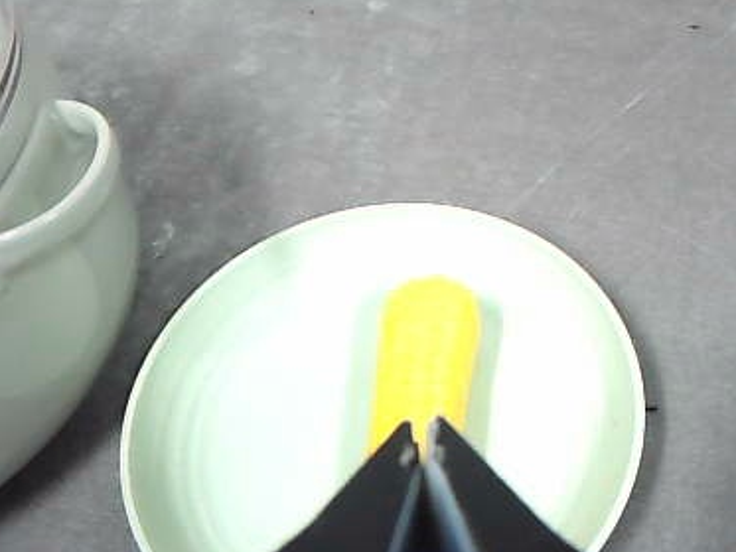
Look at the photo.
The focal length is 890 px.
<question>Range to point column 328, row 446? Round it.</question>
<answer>Its depth is about 36 cm.</answer>
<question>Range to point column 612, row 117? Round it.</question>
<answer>Its depth is about 45 cm.</answer>
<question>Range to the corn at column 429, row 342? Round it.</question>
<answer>Its depth is about 34 cm.</answer>
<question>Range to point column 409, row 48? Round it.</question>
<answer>Its depth is about 51 cm.</answer>
